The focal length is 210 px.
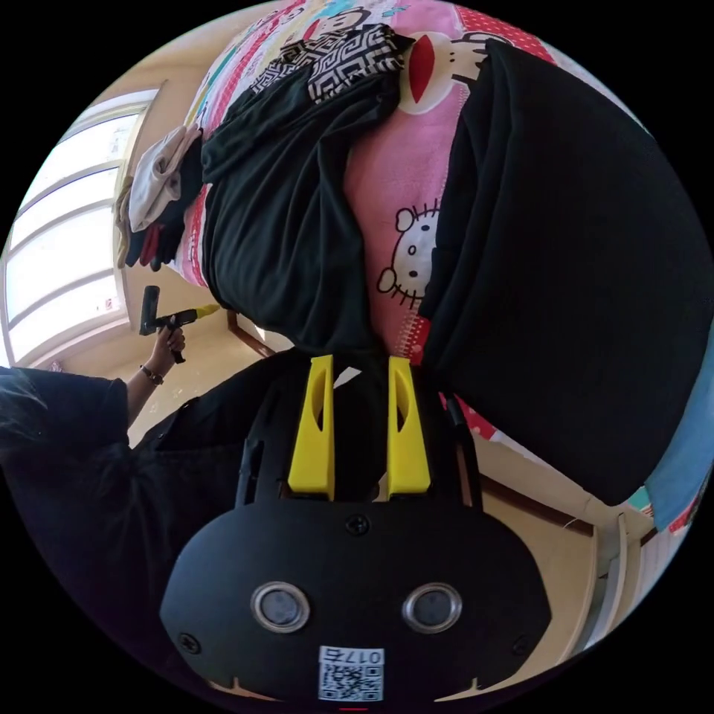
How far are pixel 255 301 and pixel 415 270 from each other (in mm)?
217

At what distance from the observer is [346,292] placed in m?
0.18

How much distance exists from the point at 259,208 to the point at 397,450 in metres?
0.30

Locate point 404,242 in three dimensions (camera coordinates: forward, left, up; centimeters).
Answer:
(14.1, -3.7, 9.3)

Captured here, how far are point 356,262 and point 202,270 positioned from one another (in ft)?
1.25

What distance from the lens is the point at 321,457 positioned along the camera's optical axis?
0.07 m

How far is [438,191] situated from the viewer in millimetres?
113

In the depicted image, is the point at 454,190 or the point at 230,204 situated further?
the point at 230,204

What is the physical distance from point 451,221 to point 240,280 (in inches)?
11.09

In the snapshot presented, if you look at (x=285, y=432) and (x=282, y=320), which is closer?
(x=285, y=432)

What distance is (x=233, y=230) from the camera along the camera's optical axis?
248 mm

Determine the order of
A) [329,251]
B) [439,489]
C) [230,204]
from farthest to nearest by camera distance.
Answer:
[230,204] > [329,251] > [439,489]

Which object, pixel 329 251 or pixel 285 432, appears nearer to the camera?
pixel 285 432

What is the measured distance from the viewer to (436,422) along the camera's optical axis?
7.9cm

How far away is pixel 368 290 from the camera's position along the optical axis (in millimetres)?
171

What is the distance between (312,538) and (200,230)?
0.55m

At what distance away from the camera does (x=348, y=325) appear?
185 mm

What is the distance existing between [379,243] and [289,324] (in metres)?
0.14

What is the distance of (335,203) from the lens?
150mm

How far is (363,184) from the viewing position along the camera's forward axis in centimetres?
14.0

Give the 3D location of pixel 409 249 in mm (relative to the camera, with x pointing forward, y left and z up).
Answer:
(141, -40, 86)

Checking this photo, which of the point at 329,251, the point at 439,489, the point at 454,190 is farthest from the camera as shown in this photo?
the point at 329,251

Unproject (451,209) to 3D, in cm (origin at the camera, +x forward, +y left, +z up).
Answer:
(10.5, -6.2, 10.1)
